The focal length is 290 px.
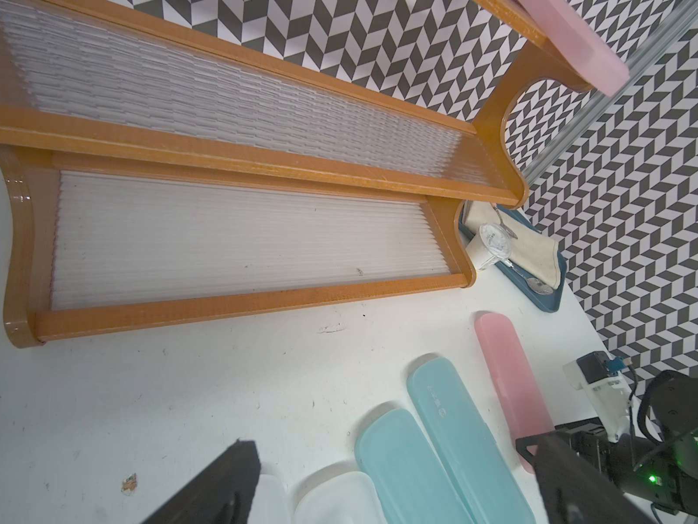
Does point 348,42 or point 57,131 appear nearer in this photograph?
point 57,131

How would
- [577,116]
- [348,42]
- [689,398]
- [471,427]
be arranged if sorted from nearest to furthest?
[689,398]
[471,427]
[348,42]
[577,116]

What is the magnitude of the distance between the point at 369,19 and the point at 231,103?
0.264 meters

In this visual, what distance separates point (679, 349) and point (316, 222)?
0.762m

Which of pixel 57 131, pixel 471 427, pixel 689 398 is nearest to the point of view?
pixel 57 131

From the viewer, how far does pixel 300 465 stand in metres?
0.271

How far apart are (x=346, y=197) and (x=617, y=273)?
65.0 centimetres

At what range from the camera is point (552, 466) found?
7.5 centimetres

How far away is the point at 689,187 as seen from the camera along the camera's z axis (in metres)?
0.509

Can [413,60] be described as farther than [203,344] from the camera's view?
Yes

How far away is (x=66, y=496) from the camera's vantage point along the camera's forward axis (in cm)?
21.7

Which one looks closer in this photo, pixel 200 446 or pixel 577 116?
pixel 200 446

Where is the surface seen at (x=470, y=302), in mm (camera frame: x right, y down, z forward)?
(209, 66, 475)

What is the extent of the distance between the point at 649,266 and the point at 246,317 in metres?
0.795

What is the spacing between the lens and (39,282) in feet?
0.848

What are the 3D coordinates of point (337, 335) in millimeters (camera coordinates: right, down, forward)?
(-11, 85, 356)

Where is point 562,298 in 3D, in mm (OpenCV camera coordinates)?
(447, 71, 565)

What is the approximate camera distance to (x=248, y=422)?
27.6 centimetres

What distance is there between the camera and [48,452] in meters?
0.227

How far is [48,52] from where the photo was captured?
21.2 centimetres

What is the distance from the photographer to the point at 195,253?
333 millimetres

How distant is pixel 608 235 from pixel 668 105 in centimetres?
25.4

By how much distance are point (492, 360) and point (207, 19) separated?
0.545 meters
